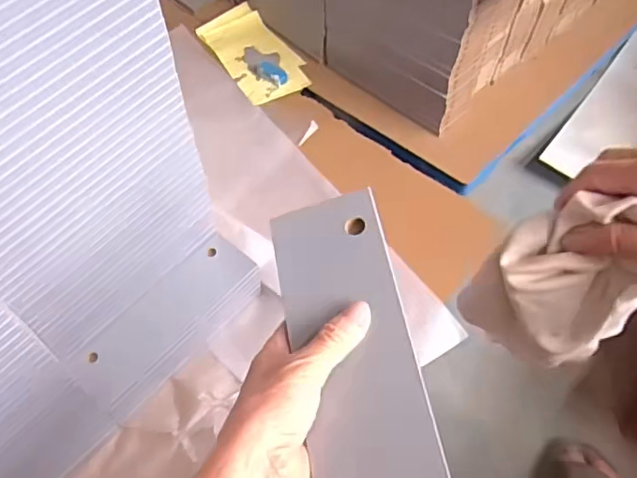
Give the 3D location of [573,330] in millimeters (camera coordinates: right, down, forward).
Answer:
(188, 68, 436)

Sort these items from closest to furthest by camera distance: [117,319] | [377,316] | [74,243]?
[377,316]
[74,243]
[117,319]

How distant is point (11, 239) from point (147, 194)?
164mm

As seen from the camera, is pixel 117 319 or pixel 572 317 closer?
pixel 572 317

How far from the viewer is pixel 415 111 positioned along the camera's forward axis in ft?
3.209

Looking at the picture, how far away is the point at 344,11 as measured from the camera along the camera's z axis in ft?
3.114

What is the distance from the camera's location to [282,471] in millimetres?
331

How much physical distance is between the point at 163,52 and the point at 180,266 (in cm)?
31.6

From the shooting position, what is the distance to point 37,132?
462 millimetres

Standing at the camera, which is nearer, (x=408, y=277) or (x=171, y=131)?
(x=171, y=131)

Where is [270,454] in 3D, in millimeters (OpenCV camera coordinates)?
(-29, 128, 326)

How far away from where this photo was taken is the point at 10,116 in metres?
0.435

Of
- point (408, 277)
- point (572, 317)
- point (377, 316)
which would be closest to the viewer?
point (377, 316)

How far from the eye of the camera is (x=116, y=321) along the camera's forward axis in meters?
0.697

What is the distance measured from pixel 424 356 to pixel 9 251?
21.51 inches

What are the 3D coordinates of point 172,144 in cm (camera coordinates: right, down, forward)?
(-16.2, -10.5, 60.3)

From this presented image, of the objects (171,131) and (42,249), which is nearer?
(42,249)

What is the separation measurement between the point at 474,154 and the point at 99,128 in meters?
0.734

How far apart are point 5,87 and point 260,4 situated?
2.546ft

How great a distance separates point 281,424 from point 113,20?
357mm

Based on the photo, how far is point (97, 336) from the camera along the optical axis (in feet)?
2.227

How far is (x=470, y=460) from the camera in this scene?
845 millimetres

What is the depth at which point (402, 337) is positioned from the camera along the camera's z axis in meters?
0.373
